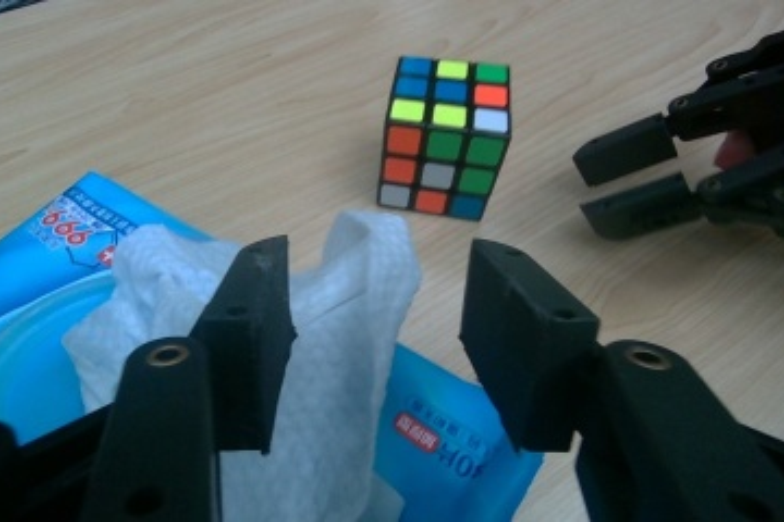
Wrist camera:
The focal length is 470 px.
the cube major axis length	7.5 cm.
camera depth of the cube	21.2 cm.
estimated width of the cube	5.4 cm.
